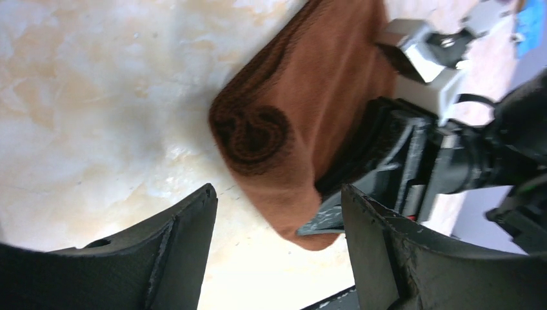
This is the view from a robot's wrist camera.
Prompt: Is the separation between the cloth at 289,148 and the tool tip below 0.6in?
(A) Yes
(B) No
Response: B

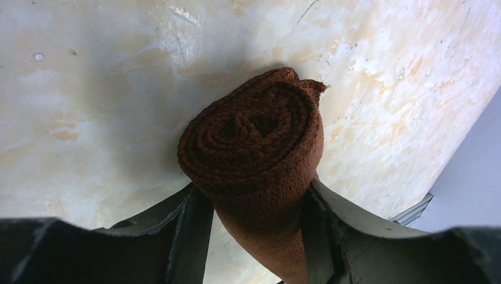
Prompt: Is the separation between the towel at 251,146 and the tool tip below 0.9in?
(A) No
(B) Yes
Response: A

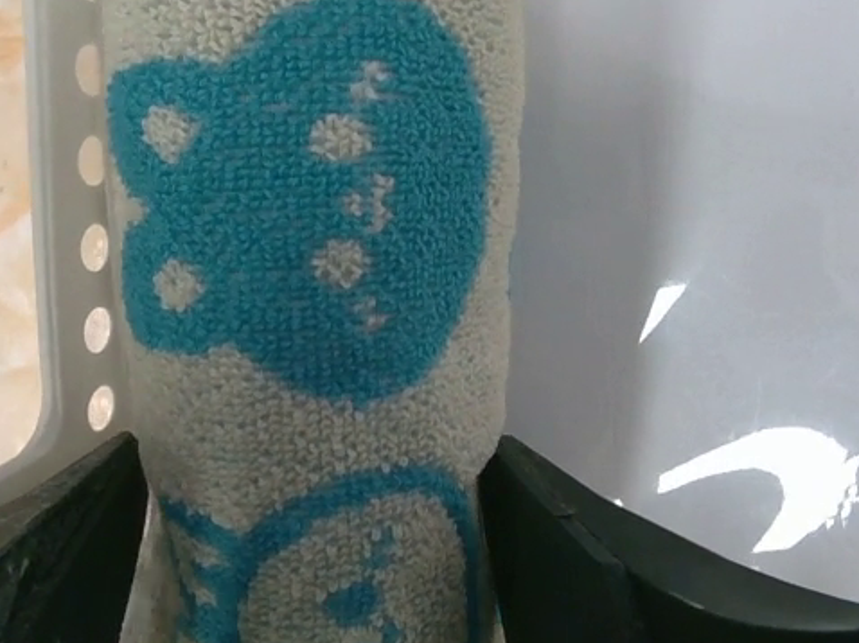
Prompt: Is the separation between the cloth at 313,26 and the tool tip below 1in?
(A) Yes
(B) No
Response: B

